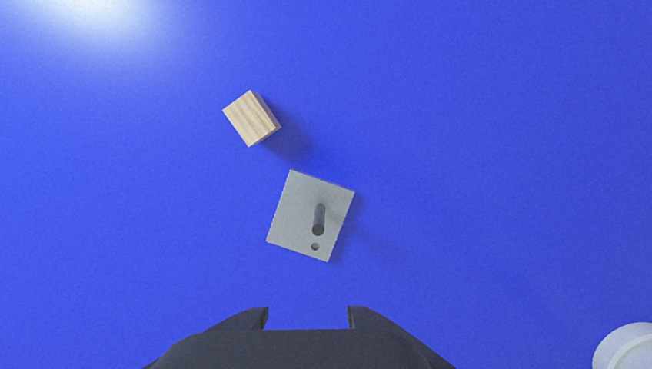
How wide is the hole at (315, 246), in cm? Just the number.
0.8
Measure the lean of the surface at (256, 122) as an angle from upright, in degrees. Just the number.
90
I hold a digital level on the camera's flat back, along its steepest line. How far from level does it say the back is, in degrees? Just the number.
12
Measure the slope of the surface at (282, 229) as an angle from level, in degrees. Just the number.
0
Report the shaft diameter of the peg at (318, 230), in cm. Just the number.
1.0
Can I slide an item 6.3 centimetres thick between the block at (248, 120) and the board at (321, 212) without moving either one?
No.
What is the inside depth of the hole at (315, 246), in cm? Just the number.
0.7
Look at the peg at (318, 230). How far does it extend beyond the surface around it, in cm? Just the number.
6.0
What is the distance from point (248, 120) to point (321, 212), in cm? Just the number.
9.8
